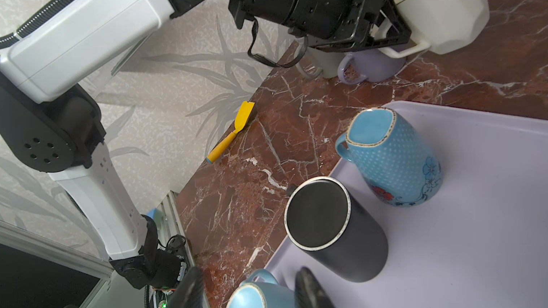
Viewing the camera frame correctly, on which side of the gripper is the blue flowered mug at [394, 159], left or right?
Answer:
Right.
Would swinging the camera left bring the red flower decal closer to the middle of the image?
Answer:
No.
